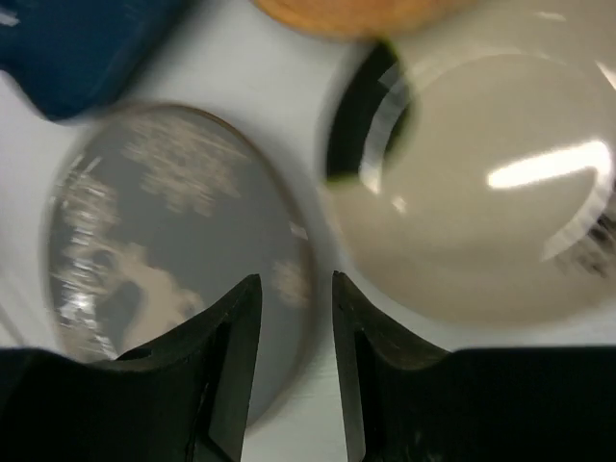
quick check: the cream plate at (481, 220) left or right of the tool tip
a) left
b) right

b)

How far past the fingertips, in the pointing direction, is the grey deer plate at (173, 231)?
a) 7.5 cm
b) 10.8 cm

a)

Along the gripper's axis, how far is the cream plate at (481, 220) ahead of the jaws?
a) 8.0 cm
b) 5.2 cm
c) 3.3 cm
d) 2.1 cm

c)

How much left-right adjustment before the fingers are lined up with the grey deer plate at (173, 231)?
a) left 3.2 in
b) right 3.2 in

a)

